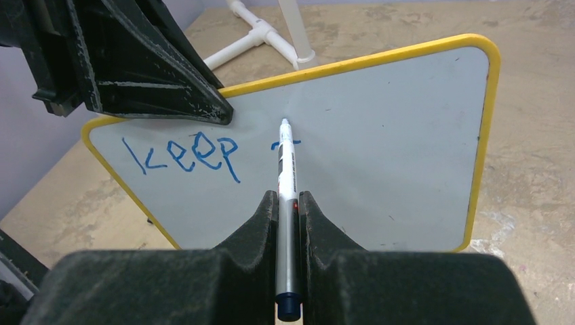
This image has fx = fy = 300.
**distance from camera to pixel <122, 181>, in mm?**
I'd say 257mm.

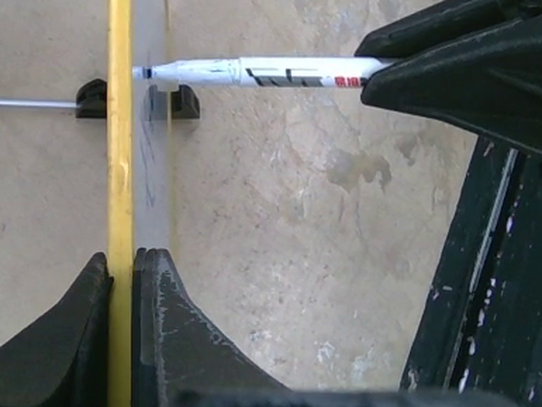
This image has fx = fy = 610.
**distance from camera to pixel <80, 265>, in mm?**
I'd say 333mm.

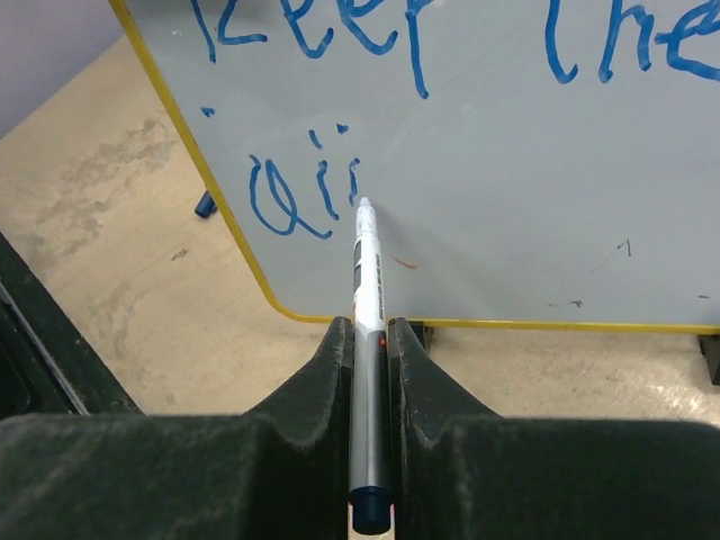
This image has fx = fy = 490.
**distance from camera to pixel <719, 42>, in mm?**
I'd say 137mm.

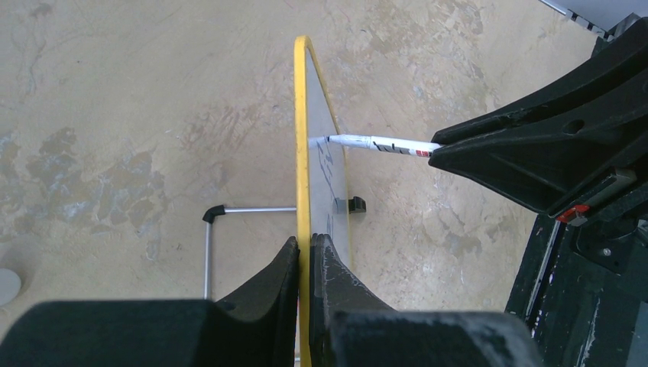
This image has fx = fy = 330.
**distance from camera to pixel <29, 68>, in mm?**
I'd say 353mm.

